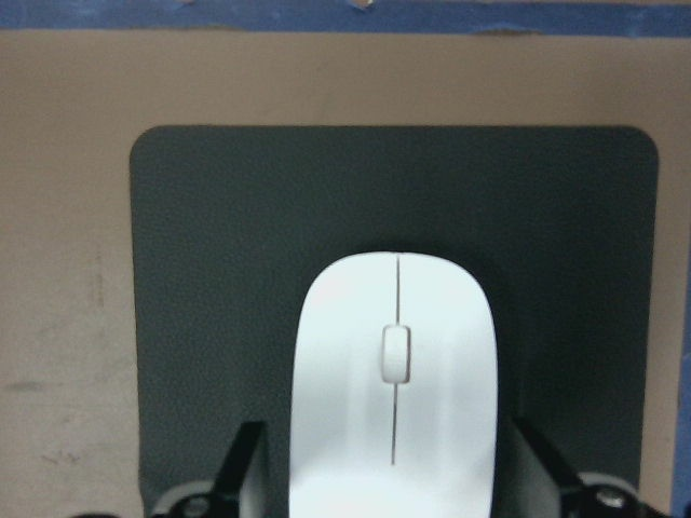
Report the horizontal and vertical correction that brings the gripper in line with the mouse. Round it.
0.00 metres to the right; 0.02 metres up
